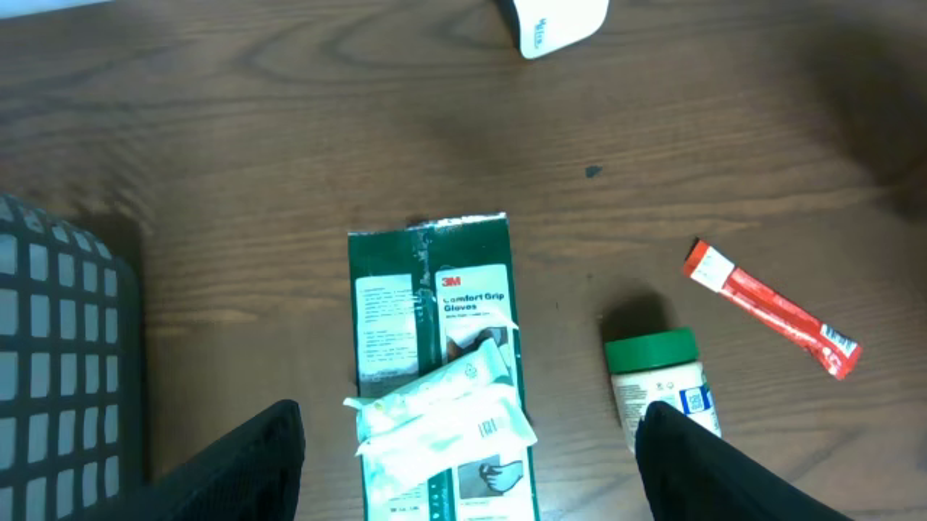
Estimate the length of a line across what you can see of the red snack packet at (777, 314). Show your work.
Actual size ≈ 15.7 cm
Edge pixels: (690, 256), (853, 365)
Size in the image = √((853 − 690)² + (365 − 256)²) = 196 px
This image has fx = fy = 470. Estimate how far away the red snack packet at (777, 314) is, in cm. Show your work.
Depth = focal length × actual size ÷ size in the image = 470 × 15.7 ÷ 196 = 37.6 cm
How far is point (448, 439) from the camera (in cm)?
34.9
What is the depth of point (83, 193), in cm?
43.0
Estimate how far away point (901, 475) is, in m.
0.370
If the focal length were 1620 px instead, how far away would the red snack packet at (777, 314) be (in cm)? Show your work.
Depth = focal length × actual size ÷ size in the image = 1620 × 15.7 ÷ 196 = 129.8 cm
